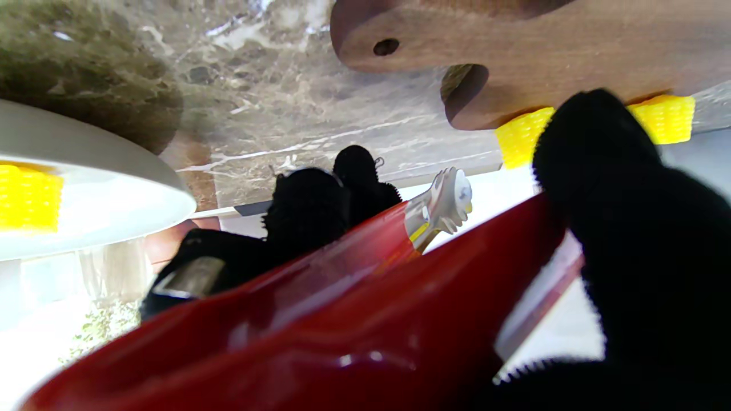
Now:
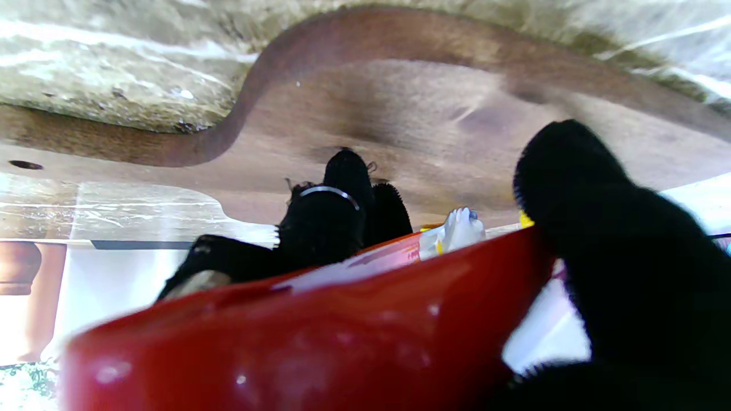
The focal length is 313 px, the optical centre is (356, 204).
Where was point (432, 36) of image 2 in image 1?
out of view
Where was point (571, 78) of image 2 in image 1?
out of view
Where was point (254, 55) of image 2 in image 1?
out of view
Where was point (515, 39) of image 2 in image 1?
out of view
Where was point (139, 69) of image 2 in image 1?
out of view
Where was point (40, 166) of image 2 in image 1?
[388, 51]
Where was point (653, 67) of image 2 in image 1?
out of view
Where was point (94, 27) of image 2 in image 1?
out of view
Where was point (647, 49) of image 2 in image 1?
out of view
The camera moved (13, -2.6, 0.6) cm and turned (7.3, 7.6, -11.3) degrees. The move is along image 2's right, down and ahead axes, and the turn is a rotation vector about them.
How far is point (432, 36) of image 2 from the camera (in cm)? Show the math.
Match in image 1: out of view, so can't triangulate
Estimated depth ≈ 7.2 cm
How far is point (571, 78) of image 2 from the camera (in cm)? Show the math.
Match in image 1: out of view, so can't triangulate
Estimated depth ≈ 8.6 cm
